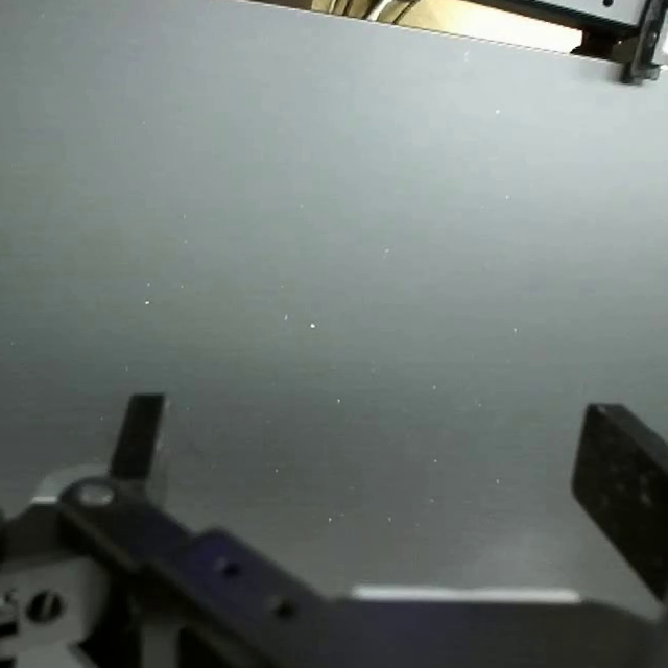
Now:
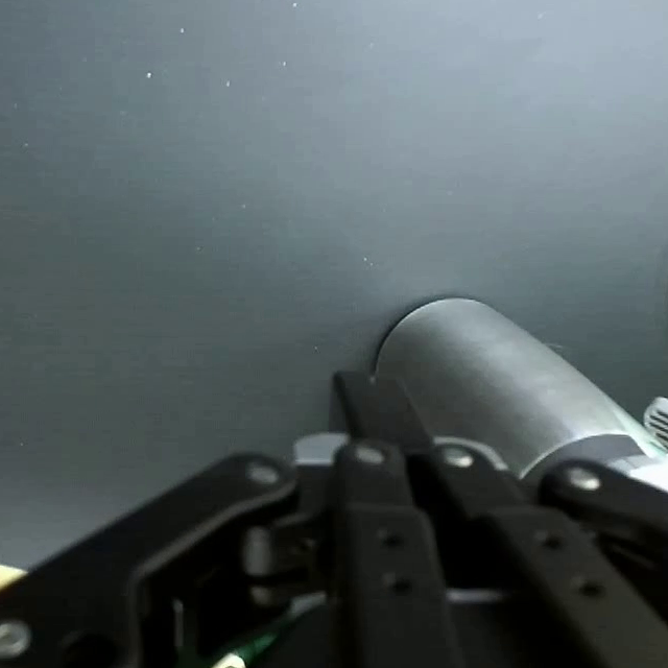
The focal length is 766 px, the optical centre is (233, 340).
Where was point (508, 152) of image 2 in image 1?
hidden
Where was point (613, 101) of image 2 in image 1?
out of view
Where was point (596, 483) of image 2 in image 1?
on the gripper
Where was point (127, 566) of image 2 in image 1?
on the gripper
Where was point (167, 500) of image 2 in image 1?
on the gripper
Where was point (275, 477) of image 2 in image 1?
on the gripper
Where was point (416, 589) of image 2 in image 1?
on the gripper
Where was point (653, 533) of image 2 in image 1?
on the gripper
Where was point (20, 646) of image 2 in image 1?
on the gripper
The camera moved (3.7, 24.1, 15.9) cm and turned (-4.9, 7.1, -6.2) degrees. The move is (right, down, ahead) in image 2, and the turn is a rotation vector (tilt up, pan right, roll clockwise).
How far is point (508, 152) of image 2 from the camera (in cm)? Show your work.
Match in image 1: hidden, so can't triangulate
Depth by eye: about 46.1 cm
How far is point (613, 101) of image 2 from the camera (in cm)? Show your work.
Match in image 1: out of view, so can't triangulate
Depth by eye: about 45.6 cm
